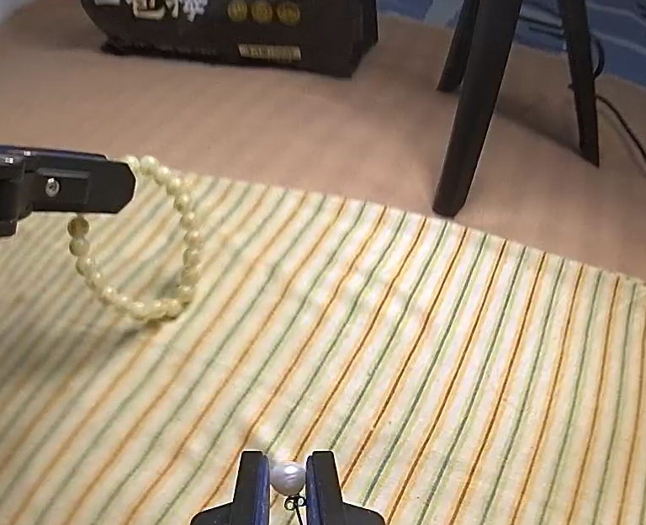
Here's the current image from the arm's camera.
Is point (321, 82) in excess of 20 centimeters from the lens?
yes
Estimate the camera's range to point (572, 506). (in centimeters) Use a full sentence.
The camera sees point (572, 506) at a depth of 14.0 centimeters.
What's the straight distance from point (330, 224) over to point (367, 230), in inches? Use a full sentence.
Point (367, 230) lies at a distance from point (330, 224) of about 0.7 inches.
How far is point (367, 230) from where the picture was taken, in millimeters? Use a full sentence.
The distance from the camera to point (367, 230) is 227 millimeters.
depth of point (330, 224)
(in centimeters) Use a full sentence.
Relative to the camera, point (330, 224) sits at a depth of 23.0 centimeters.
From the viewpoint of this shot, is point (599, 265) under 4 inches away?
no
